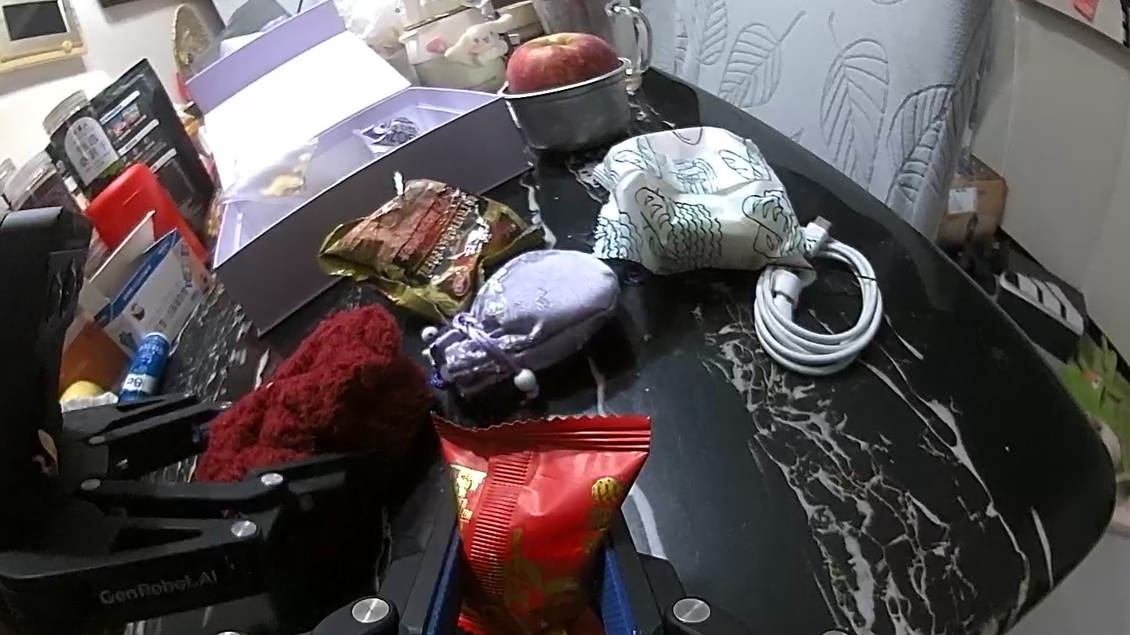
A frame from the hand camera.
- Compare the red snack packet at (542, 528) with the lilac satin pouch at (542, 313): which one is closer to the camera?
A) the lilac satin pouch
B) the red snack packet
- B
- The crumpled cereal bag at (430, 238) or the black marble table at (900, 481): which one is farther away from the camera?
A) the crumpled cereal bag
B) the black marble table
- A
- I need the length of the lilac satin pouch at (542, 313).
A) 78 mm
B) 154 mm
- A
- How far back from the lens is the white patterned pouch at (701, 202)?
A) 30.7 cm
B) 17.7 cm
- B
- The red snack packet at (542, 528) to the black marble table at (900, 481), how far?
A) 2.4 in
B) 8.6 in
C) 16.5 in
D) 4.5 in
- D
